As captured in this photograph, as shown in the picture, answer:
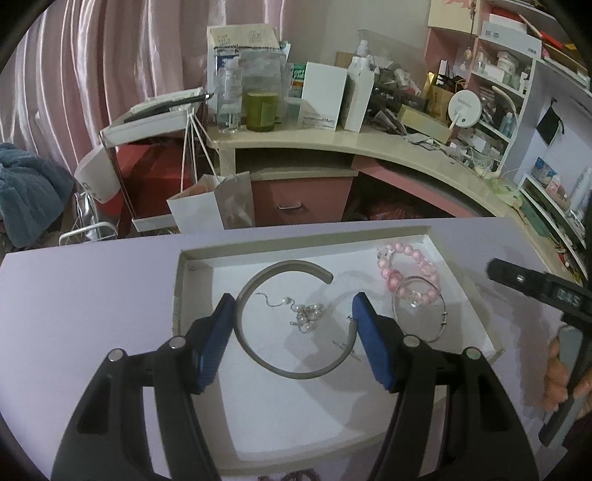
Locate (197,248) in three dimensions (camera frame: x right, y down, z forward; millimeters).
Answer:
(-89, 7, 196)

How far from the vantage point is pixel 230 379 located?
14.4cm

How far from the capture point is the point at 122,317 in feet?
0.523

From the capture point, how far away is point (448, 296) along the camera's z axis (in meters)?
0.214

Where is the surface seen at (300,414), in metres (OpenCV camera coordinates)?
(0.004, 0.126, 0.130)

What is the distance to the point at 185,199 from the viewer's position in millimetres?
424

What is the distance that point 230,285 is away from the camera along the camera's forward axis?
202 millimetres

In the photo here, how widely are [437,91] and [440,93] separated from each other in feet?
0.065

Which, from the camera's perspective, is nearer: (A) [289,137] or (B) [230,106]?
(B) [230,106]

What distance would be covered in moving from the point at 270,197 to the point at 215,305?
0.446 metres

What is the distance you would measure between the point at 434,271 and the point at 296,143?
1.296ft

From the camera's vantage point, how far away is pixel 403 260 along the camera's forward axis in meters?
0.241

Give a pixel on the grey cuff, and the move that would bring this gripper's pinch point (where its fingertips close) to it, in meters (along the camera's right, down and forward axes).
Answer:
(292, 322), offset (-0.002, 0.033, 0.054)

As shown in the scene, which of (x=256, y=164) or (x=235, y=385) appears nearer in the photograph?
(x=235, y=385)

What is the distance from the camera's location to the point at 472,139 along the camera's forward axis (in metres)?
0.648

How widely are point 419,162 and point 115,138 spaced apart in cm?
73.3

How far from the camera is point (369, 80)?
0.481 meters

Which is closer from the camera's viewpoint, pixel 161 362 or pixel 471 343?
pixel 161 362
